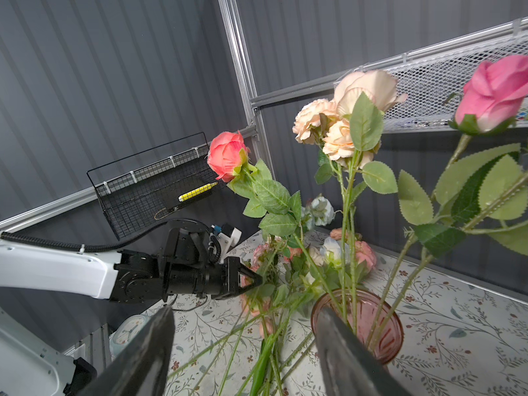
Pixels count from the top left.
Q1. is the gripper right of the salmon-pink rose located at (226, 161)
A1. Yes.

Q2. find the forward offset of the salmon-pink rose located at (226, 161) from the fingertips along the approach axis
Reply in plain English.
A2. The remaining forward travel before the fingers are even with the salmon-pink rose located at (226, 161) is 9.9 in.

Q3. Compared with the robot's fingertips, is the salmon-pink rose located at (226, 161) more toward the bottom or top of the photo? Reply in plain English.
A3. The salmon-pink rose located at (226, 161) is closer to the top edge than the robot's fingertips.

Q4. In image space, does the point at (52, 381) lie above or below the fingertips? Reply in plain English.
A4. The point at (52, 381) appears below the fingertips in the picture.

